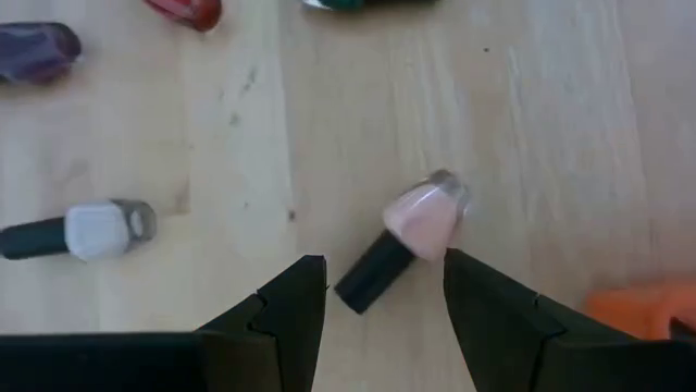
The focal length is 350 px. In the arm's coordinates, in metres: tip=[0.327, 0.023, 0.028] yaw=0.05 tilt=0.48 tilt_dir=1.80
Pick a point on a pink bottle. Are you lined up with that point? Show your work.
Pink bottle: pixel (405, 236)
Spot straight below the gripper: (384, 258)
Offset right in the image ≈ 0.008 m
Offset up in the image ≈ 0.008 m
Image right, in the arm's axes = (cos(yaw), sin(yaw)) = (cos(0.05), sin(0.05)) = (0.999, 0.050)
Image up, in the arm's axes = (-sin(yaw), cos(yaw)) = (-0.050, 0.999)
Move = offset right × image right + offset up × image up = 0.008 × (0.999, 0.050) + 0.008 × (-0.050, 0.999) = (0.008, 0.008) m
New position = tip + move = (0.327, 0.023) + (0.008, 0.008) = (0.335, 0.031) m
Distance to move = √(0.008² + 0.008²) = 0.011 m
Lined up (within 0.02 m)? 0.011 < 0.02, so yes
